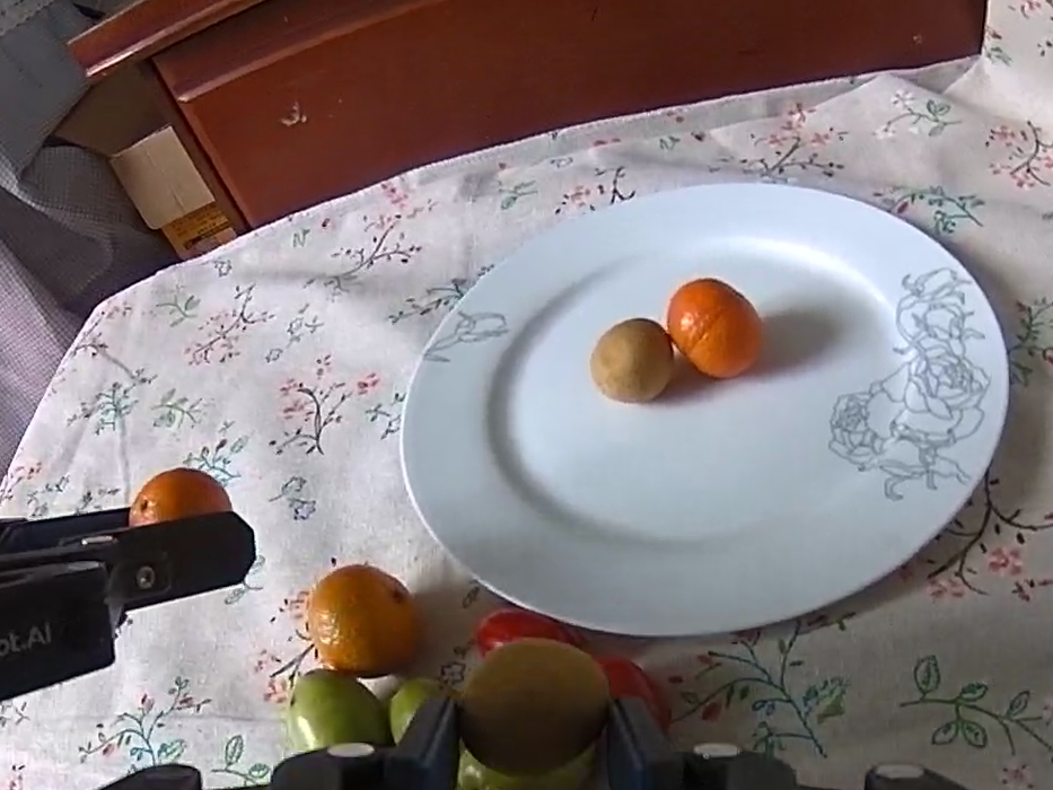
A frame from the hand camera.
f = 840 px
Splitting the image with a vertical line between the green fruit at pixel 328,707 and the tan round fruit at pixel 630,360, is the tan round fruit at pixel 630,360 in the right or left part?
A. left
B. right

B.

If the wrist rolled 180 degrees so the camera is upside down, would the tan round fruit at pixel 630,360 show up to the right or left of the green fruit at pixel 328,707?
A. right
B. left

B.

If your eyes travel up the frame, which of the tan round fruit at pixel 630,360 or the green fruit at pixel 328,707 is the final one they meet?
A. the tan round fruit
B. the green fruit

A.

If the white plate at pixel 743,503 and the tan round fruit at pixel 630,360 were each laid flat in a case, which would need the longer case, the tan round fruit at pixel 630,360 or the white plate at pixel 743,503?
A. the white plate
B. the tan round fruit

A.

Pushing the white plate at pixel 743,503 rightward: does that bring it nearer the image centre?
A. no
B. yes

A.

